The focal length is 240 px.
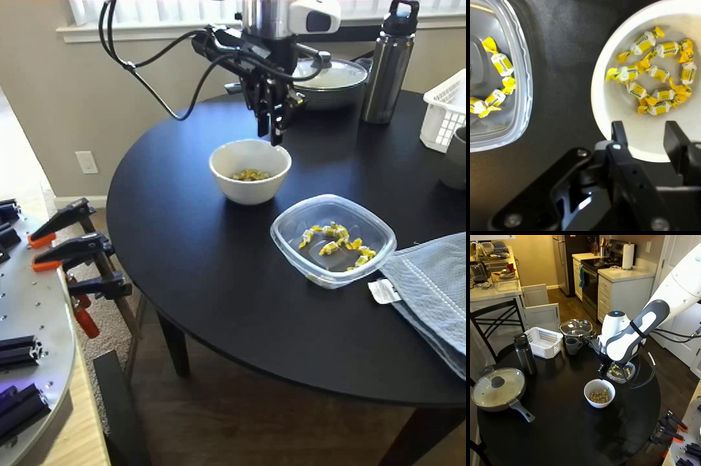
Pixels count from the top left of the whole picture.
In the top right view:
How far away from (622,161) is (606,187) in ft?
0.08

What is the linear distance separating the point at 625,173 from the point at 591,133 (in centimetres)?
23.1

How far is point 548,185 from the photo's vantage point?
9.8 cm

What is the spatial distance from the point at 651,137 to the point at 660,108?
0.124 ft

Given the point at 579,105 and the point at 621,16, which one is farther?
the point at 579,105

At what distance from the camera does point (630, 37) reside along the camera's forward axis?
0.25 metres

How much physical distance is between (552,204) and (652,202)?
0.04 meters

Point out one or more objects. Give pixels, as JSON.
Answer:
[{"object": "clear container", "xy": [526, 80]}]

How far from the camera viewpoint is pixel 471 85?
0.29 meters

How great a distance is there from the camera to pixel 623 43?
0.25 m

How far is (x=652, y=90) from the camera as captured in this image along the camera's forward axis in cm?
28.7

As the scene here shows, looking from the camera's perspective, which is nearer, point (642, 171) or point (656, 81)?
point (642, 171)

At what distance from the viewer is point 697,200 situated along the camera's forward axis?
87 millimetres

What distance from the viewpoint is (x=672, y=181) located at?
367 millimetres

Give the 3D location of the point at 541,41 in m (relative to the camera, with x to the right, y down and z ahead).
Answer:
(-0.050, -0.084, 0.274)

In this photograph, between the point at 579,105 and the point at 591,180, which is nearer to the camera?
the point at 591,180

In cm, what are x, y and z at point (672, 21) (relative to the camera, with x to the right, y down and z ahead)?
(8.8, -9.5, 23.3)

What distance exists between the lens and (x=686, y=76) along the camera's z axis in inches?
10.47
